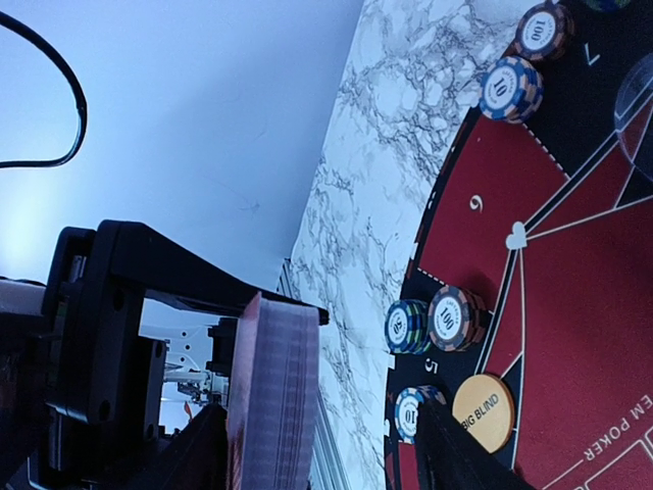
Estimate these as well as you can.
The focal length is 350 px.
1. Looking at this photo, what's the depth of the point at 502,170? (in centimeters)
19.2
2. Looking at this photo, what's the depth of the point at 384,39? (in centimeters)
38.5
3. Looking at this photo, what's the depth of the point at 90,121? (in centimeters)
50.2
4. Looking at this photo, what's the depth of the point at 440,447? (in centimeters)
7.4
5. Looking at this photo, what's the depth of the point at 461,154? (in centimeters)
23.2
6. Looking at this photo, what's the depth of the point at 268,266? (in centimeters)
72.5
